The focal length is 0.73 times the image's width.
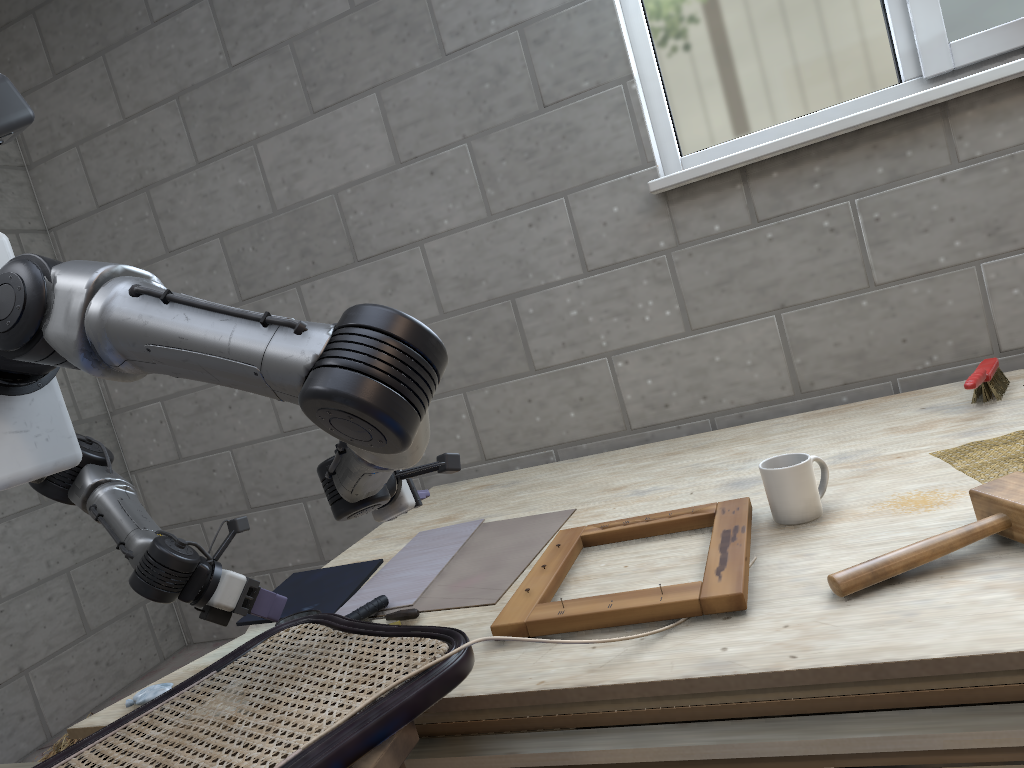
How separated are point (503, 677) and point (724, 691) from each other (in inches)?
10.88

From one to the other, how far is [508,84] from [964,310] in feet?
4.171

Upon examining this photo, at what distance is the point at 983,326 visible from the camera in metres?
1.755

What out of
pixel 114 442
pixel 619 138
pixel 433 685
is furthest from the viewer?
pixel 114 442

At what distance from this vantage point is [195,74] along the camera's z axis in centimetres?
232.6

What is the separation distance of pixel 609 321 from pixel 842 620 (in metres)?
1.273

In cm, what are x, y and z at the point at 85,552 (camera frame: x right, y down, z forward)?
(-142.1, 56.1, 249.6)

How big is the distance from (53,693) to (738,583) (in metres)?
2.269

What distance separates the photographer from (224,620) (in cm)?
111.2

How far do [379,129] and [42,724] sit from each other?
6.676 feet

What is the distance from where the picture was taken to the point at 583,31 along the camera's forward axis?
1.926 metres

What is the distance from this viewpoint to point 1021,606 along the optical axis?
0.781 metres

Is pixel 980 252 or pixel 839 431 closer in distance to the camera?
pixel 839 431

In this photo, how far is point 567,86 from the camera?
196.5cm

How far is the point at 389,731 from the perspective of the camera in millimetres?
738

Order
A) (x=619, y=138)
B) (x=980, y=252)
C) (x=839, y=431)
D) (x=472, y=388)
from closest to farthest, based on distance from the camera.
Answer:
(x=839, y=431)
(x=980, y=252)
(x=619, y=138)
(x=472, y=388)

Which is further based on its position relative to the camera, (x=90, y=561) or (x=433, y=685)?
(x=90, y=561)

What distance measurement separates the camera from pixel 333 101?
7.185 ft

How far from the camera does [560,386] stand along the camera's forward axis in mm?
2121

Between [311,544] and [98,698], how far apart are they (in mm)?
825

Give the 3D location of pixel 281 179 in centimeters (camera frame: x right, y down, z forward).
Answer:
(-70.6, -62.6, 229.5)

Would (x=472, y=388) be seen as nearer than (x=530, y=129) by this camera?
No

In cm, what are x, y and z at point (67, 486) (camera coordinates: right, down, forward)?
(-72.4, 16.7, 122.0)
